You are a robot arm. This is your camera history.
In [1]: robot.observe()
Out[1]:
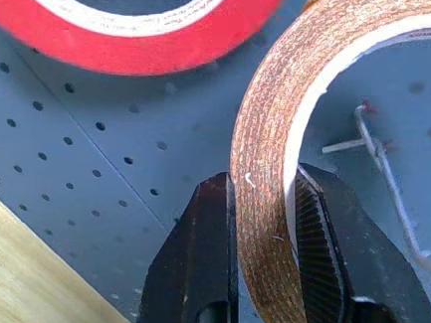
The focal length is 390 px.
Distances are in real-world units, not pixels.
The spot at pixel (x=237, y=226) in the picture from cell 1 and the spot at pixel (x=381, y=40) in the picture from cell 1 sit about 2 inches from each other.
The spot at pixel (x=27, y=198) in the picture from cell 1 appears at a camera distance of 10 inches.
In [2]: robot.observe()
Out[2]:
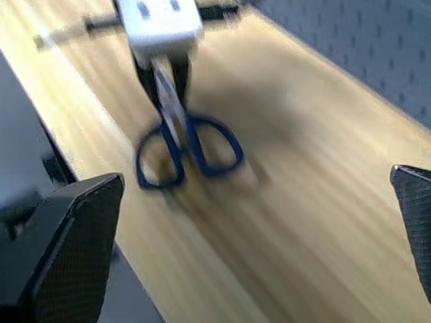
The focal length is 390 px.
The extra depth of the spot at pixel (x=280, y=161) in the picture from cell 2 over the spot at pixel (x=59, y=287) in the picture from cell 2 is 11 inches.
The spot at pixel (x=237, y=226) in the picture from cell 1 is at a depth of 4 inches.
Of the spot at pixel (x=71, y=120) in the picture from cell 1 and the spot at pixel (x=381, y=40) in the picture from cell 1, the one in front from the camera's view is the spot at pixel (x=381, y=40) in the picture from cell 1.
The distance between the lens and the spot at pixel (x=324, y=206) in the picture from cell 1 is 3 inches.
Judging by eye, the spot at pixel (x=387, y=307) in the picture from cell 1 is 2 inches from the camera.
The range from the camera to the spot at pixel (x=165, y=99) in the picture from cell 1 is 8 inches.
